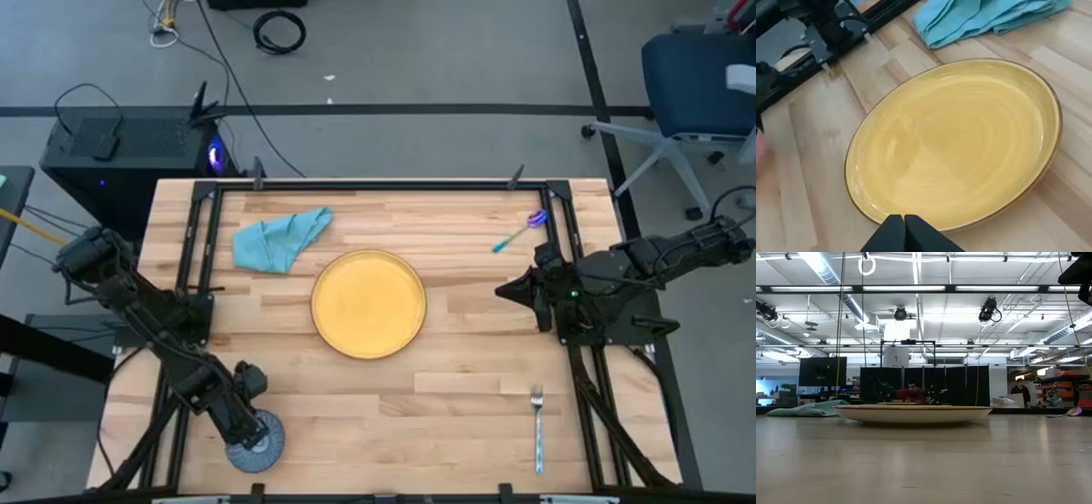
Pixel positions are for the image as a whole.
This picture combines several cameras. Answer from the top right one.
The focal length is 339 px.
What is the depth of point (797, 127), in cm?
63.0
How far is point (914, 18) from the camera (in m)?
0.64
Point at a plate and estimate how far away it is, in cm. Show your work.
Location: (954, 141)
Edges: (850, 197), (1055, 94)
Apparent size = √((1055 − 850)² + (197 − 94)²) = 229 px
True size ≈ 26.2 cm
Distance from the camera = focal length × true size / apparent size = 339 × 26.2 / 229 = 38.8 cm
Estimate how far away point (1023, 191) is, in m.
0.33
